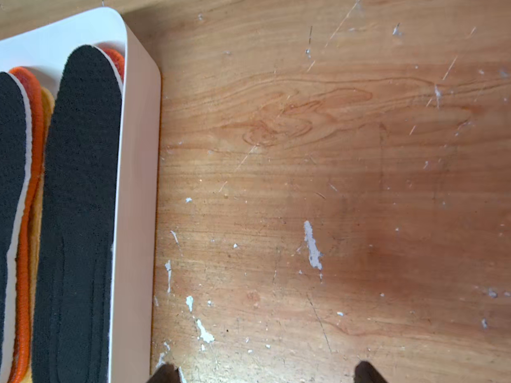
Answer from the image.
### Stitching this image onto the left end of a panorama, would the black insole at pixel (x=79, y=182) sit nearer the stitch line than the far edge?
no

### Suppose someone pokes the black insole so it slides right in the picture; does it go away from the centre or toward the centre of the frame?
toward the centre

